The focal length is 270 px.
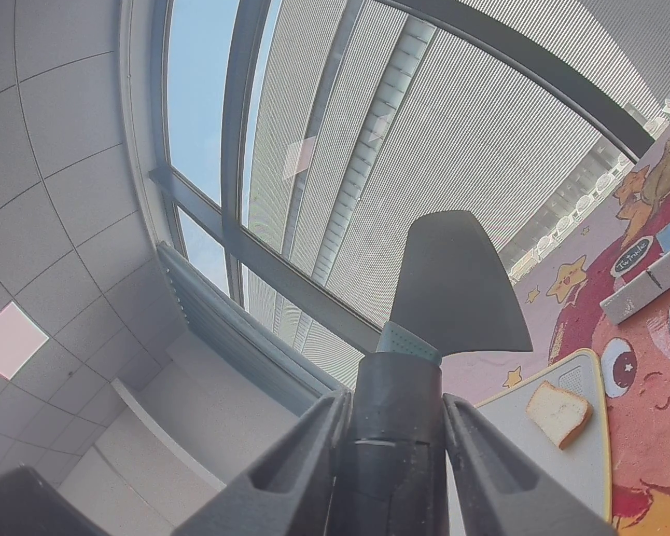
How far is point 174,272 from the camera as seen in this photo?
249.4 cm

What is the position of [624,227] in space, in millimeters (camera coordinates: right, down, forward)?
(365, -52, 218)

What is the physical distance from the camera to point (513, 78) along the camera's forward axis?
56.1 centimetres

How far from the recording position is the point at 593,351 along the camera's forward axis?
183 mm

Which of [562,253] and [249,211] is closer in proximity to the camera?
[562,253]

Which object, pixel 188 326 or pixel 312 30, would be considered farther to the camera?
pixel 188 326

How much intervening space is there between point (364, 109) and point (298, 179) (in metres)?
0.502

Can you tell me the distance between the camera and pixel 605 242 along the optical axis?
0.807 ft

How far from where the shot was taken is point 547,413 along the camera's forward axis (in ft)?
0.624

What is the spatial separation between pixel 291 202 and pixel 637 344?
4.709 ft

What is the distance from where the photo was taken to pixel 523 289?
16.58 inches

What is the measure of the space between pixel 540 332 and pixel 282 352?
1977 mm

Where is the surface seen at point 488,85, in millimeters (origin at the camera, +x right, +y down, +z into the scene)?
(430, -552, 614)

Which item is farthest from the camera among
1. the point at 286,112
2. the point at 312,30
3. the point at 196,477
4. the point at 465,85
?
the point at 196,477

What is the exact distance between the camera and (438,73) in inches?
26.83

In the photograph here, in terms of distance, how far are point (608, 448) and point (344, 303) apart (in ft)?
5.067

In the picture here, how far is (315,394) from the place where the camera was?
2053mm

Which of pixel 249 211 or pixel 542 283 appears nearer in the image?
pixel 542 283

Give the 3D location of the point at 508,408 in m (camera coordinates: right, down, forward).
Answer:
(0.205, 0.178, 0.265)

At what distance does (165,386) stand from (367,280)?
341.3 centimetres

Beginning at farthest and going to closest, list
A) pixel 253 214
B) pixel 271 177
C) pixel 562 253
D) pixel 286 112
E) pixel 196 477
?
pixel 196 477
pixel 253 214
pixel 271 177
pixel 286 112
pixel 562 253

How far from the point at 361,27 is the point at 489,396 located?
110.2cm

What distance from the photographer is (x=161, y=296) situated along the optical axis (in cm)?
292.0
